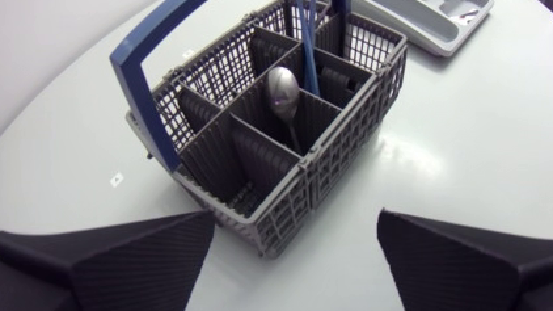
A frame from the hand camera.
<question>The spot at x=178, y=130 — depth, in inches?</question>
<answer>The camera is 11.3 in from the spot at x=178, y=130.</answer>
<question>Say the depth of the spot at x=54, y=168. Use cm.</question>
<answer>Approximately 36.3 cm.</answer>
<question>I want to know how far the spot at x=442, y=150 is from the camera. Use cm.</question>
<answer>Estimated at 30.5 cm.</answer>
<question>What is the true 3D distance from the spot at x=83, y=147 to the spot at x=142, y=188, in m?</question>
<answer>It comes to 0.145 m.</answer>
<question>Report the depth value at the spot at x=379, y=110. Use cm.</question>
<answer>The camera is 26.8 cm from the spot at x=379, y=110.</answer>
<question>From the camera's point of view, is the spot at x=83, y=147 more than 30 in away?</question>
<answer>No</answer>
